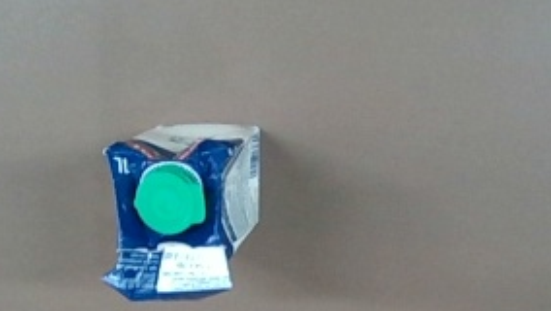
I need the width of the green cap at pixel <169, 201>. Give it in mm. about 34 mm
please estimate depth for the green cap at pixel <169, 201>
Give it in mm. about 350 mm
